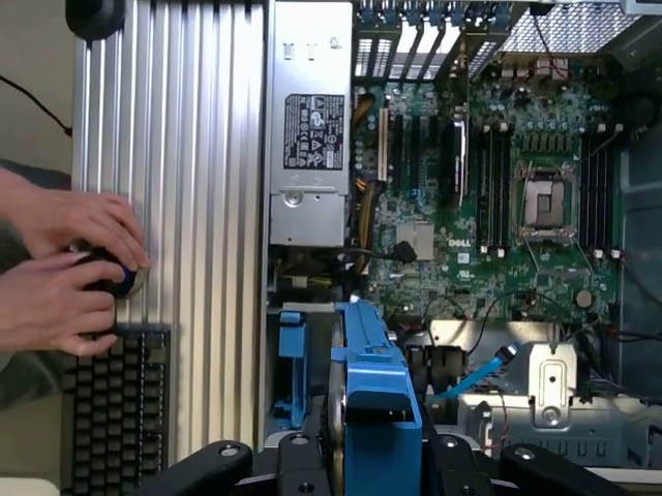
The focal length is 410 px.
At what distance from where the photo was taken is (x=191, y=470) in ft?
0.28

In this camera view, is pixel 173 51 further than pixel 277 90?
Yes

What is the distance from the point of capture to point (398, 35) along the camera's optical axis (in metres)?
0.39

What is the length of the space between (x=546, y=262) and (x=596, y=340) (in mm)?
113

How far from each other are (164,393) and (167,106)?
0.36m

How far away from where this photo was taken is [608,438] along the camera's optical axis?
40.9cm

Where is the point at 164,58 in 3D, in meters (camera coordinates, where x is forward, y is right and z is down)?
(0.519, -0.213, -0.251)

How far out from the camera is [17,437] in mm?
642

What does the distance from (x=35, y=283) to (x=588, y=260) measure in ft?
2.03

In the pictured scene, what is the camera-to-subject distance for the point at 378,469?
99 mm

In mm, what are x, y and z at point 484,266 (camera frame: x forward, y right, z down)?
(492, 187, 16)

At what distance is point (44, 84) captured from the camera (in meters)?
0.69

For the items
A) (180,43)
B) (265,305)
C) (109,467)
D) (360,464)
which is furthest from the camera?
(180,43)

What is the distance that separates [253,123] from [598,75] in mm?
423

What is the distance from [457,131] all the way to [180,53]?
0.36 m

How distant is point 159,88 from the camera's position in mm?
520

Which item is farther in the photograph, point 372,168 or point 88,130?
point 88,130

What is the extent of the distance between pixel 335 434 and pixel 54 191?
20.00 inches

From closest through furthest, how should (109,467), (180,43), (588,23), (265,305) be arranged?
(265,305), (588,23), (109,467), (180,43)

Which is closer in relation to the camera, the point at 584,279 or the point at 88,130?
the point at 584,279

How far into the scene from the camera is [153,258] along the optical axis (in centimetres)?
52.0

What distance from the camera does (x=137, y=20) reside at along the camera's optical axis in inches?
20.43

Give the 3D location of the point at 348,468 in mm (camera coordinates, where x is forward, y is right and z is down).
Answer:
(99, 4, 53)
